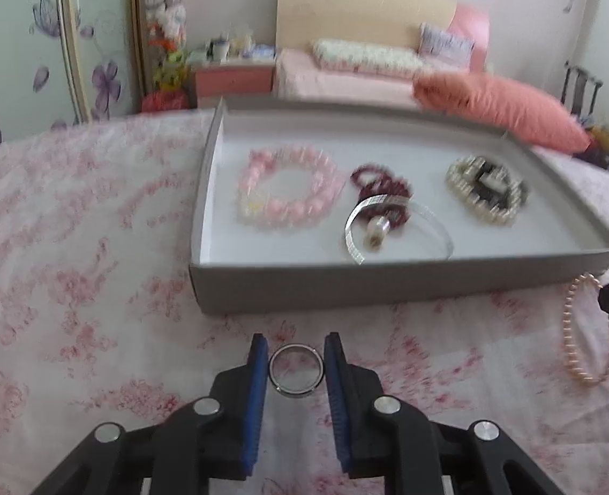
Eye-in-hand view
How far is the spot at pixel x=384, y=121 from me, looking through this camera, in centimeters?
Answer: 31 cm
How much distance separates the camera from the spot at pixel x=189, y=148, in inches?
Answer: 11 in
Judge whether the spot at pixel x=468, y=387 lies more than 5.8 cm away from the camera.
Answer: yes
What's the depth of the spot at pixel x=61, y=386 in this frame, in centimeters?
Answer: 11 cm
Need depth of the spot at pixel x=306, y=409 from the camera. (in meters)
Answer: 0.13 m
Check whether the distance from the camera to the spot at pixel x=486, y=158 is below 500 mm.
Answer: yes
